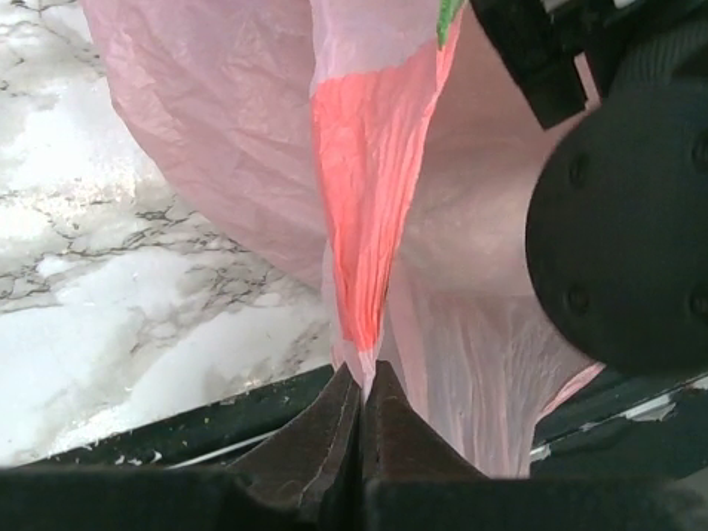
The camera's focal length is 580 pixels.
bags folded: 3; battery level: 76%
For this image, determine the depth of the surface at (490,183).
about 13.4 inches
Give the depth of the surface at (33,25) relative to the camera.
about 11.4 inches
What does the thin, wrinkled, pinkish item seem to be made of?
It seems to be made of thin, crinkly plastic.
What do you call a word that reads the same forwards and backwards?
a palindrome
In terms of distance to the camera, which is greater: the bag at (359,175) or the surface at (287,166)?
the surface at (287,166)
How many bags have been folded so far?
3 bags
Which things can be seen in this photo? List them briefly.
plastic bag, marbled surface, gripper fingers, black robot part
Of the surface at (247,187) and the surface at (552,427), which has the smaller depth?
the surface at (247,187)
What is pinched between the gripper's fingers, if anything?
a thin plastic bag
